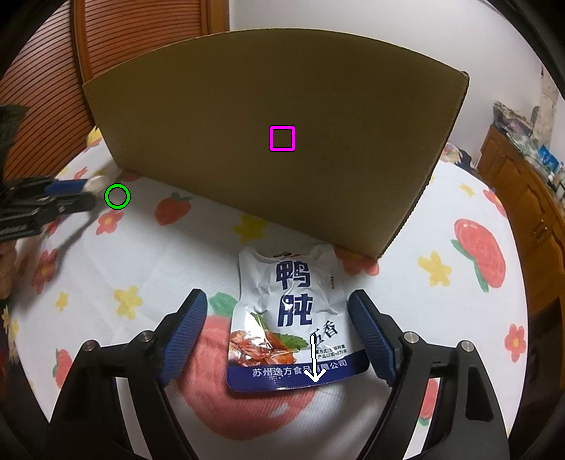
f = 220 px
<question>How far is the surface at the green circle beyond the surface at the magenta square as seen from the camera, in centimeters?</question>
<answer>~8.5 cm</answer>
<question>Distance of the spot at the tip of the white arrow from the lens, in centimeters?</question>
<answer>~7.8 cm</answer>
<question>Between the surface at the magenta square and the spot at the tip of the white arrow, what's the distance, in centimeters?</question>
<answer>~11.1 cm</answer>
